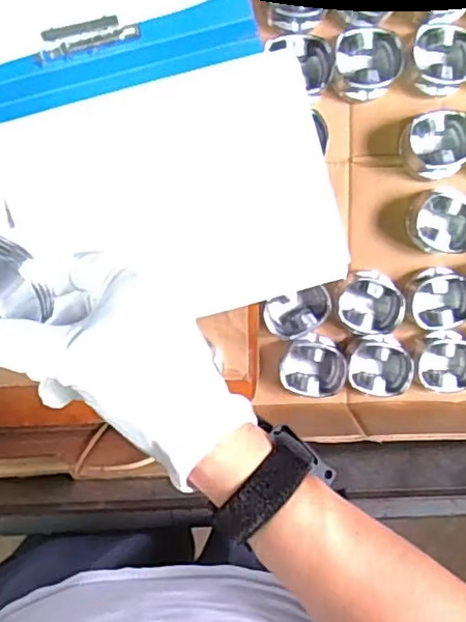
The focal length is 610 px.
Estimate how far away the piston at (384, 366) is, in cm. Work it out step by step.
Edges: (347, 366), (414, 366)
Physical size ≈ 8.0 cm
Apparent size = 414 - 347 = 67 px
Distance from the camera = focal length * physical size / apparent size = 610 * 8.0 / 67 = 72.8 cm
